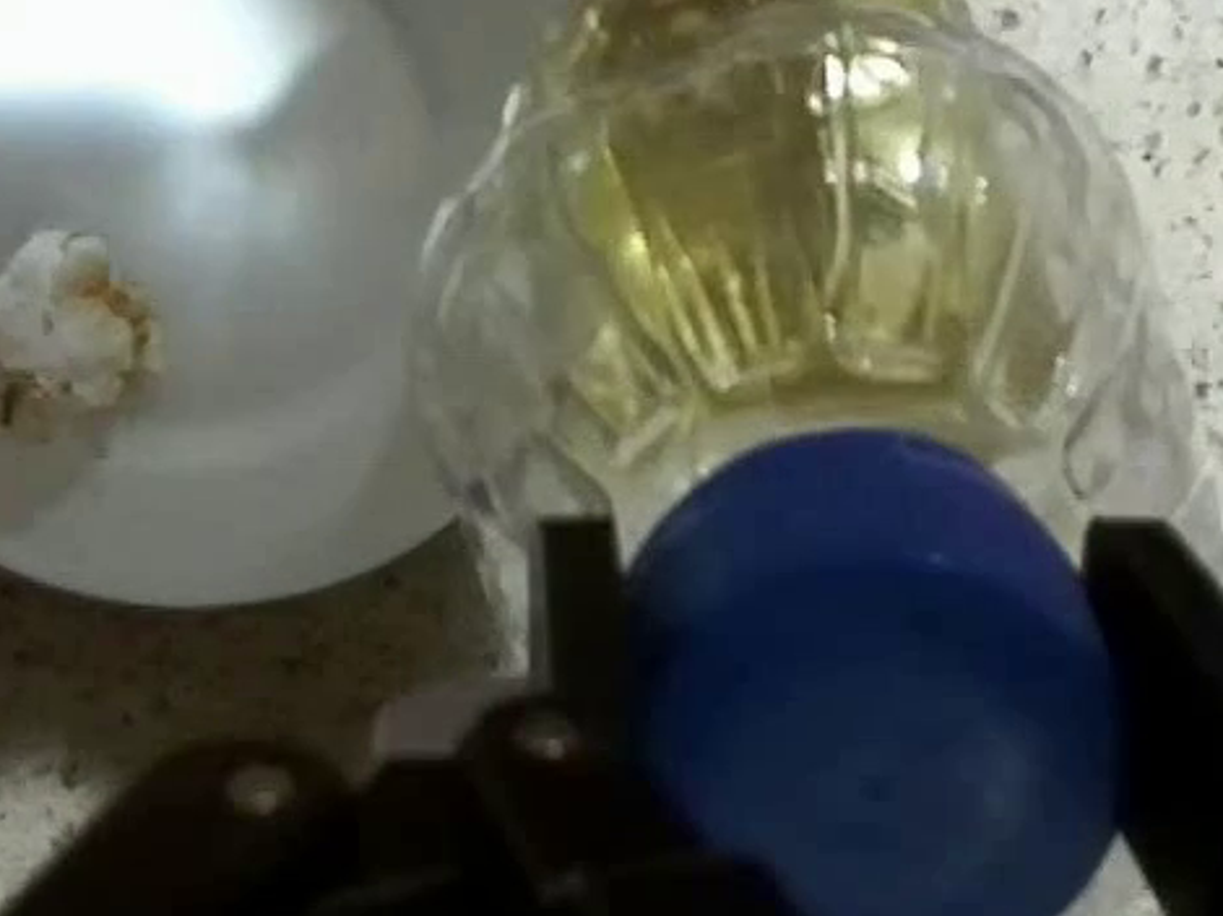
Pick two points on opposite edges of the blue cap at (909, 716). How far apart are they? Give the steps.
Real size ≈ 4.6 cm
Edges: (691, 486), (1079, 896)
Apparent size = √((1079 − 691)² + (896 − 486)²) = 564 px
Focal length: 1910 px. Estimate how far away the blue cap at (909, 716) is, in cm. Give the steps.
Depth = focal length × real size ÷ apparent size = 1910 × 4.6 ÷ 564 = 15.6 cm
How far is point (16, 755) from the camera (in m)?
0.525
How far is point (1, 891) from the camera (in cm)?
54.3
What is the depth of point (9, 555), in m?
0.484
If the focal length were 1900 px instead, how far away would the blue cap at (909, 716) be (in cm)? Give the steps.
Depth = focal length × real size ÷ apparent size = 1900 × 4.6 ÷ 564 = 15.5 cm
